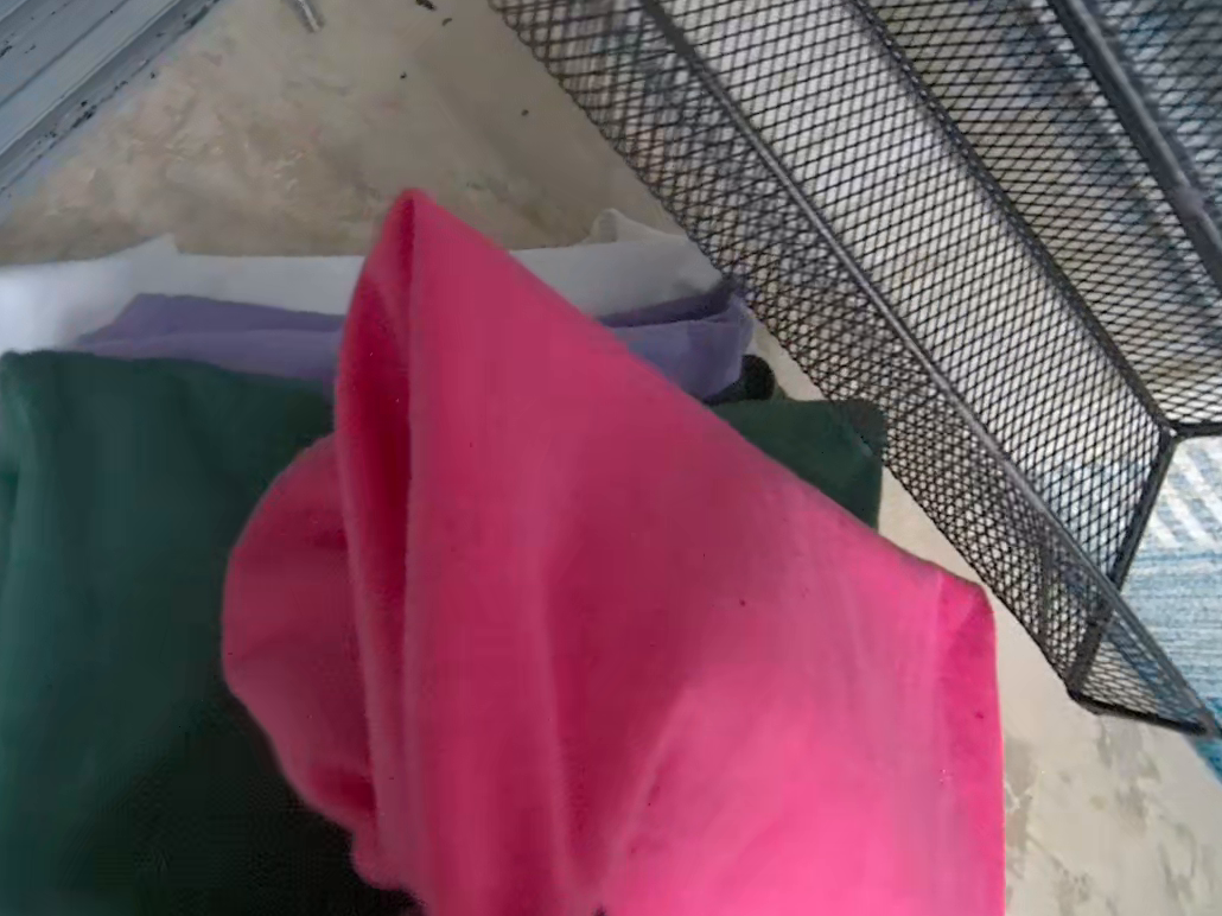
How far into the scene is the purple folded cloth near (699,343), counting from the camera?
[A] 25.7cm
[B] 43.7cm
[A] 25.7cm
